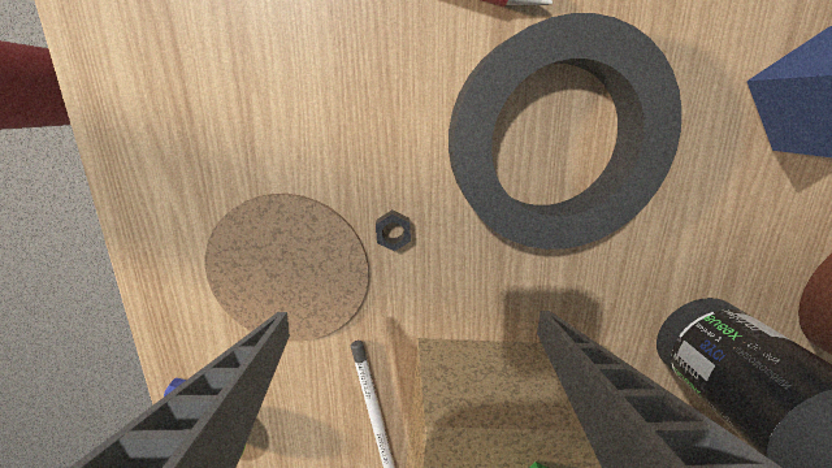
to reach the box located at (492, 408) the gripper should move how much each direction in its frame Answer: Right: 0.040 m; down: 0.073 m; forward: 0.036 m.
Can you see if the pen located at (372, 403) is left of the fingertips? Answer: Yes.
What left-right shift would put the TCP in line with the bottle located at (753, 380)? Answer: Right: 0.172 m.
